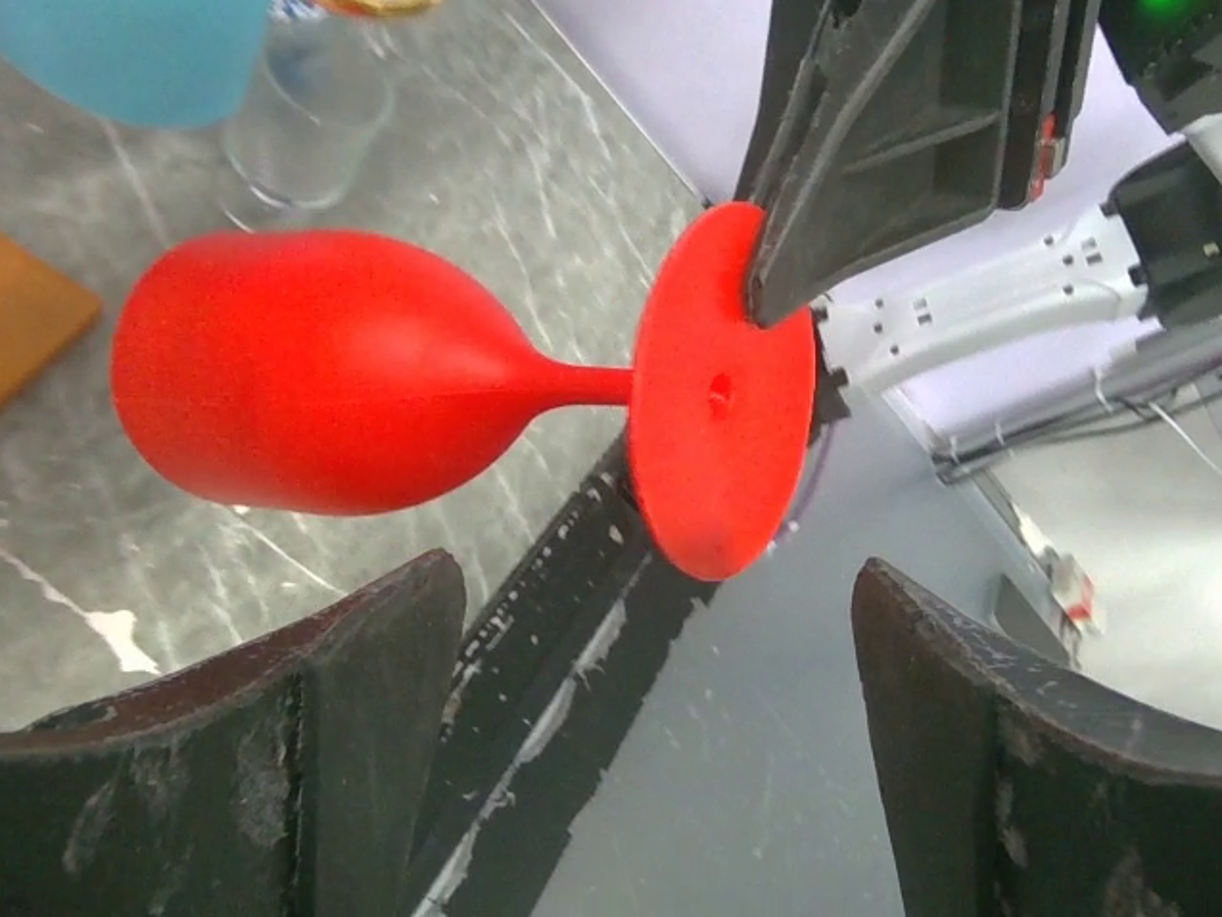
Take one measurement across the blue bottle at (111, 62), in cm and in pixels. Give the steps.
Real size ≈ 7.9 cm
Edge pixels: (8, 62), (254, 62)
Size in pixels = 254 - 8 = 246 px
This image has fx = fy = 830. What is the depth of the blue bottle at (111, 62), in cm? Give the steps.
Depth = focal length * real size / size in pixels = 830 * 7.9 / 246 = 26.7 cm
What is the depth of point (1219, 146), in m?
0.361
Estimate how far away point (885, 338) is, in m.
0.529
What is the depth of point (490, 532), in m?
0.513
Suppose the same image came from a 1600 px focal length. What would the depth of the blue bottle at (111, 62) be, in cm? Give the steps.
Depth = focal length * real size / size in pixels = 1600 * 7.9 / 246 = 51.4 cm
